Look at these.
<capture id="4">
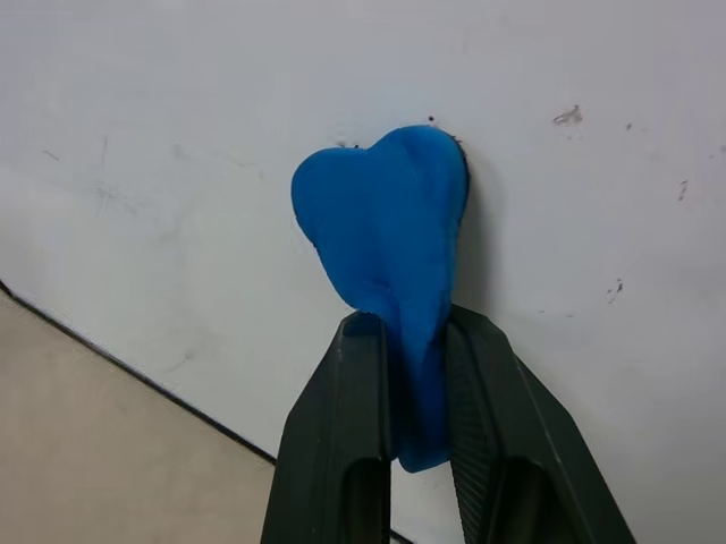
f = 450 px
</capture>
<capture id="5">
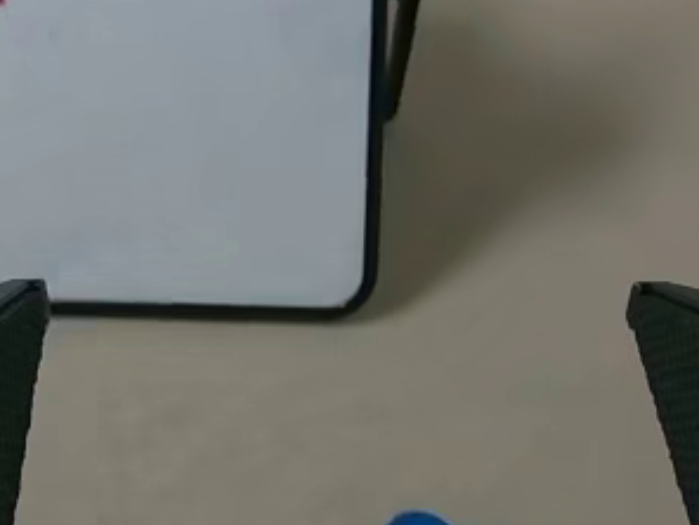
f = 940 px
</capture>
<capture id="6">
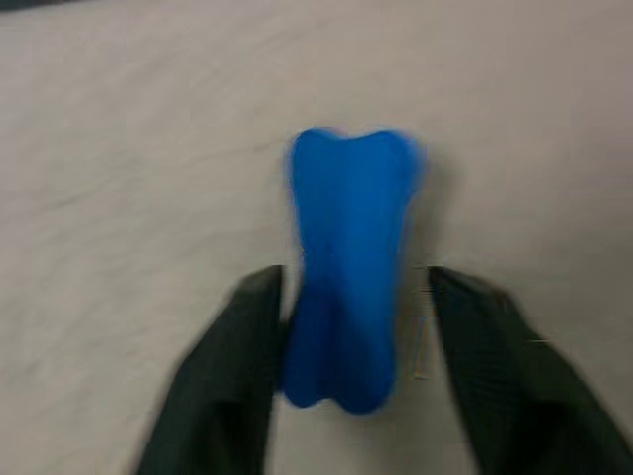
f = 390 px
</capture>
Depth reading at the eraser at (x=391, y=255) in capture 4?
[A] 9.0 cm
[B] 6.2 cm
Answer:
A
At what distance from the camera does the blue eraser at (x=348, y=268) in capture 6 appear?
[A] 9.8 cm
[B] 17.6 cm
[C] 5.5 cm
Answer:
A
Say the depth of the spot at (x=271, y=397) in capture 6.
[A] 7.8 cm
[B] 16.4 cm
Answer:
A
